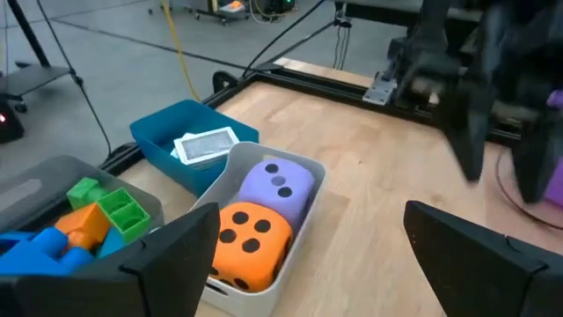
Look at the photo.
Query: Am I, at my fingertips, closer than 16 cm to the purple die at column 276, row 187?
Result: Nope
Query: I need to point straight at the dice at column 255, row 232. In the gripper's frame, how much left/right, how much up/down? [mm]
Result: left 39, down 107
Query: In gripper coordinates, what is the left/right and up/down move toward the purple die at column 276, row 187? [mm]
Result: left 19, down 86
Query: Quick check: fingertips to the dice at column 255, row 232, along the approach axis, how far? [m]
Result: 0.146
